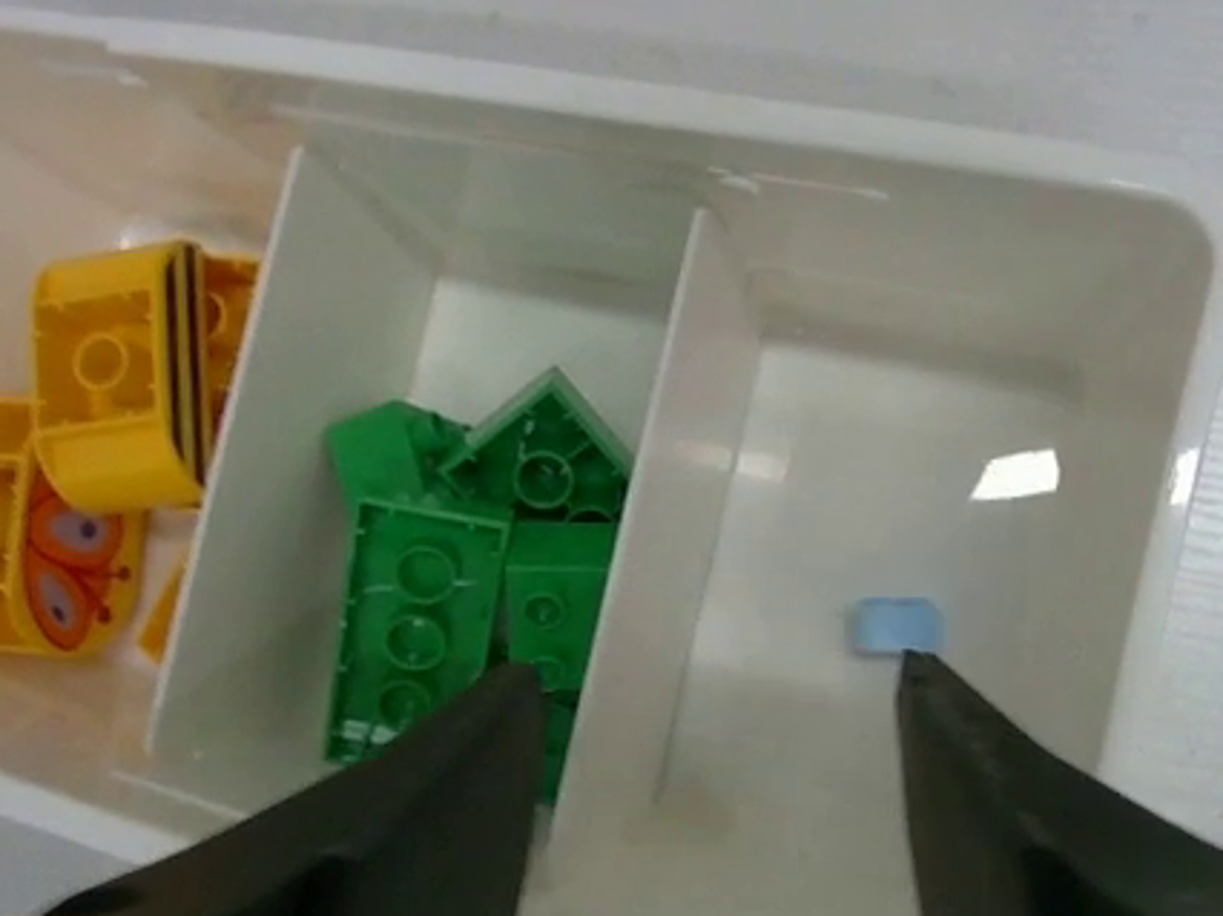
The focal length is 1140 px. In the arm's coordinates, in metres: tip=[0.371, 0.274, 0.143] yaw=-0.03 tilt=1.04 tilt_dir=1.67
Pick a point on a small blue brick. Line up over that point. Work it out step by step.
Small blue brick: at (882, 627)
Going straight down, the gripper lands at: (841, 693)
Gap right in the picture ≈ 0.010 m
Gap up in the picture ≈ 0.014 m
Picture right, in the arm's axes = (cos(yaw), sin(yaw)) = (cos(-0.03), sin(-0.03)) = (1.000, -0.030)
Picture up, in the arm's axes = (-sin(yaw), cos(yaw)) = (0.030, 1.000)
Move = gap right × picture right + gap up × picture up = 0.010 × (1.000, -0.030) + 0.014 × (0.030, 1.000) = (0.010, 0.014) m
Target = tip + move = (0.371, 0.274) + (0.010, 0.014) = (0.381, 0.288) m
Distance to move = √(0.010² + 0.014²) = 0.017 m
Lined up before moving (within 0.02 m)? 0.017 < 0.02, so yes
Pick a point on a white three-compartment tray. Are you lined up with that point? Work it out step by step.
White three-compartment tray: at (902, 357)
Going straight down, the gripper lands at: (841, 693)
Gap right in the picture ≈ 0.017 m
Gap up in the picture ≈ 0.075 m
Picture right, in the arm's axes = (cos(yaw), sin(yaw)) = (cos(-0.03), sin(-0.03)) = (1.000, -0.030)
Picture up, in the arm's axes = (-sin(yaw), cos(yaw)) = (0.030, 1.000)
Move = gap right × picture right + gap up × picture up = 0.017 × (1.000, -0.030) + 0.075 × (0.030, 1.000) = (0.019, 0.074) m
Target = tip + move = (0.371, 0.274) + (0.019, 0.074) = (0.390, 0.348) m
Distance to move = √(0.019² + 0.074²) = 0.076 m
Lined up (within 0.02 m)? 0.076 ≥ 0.02, so no
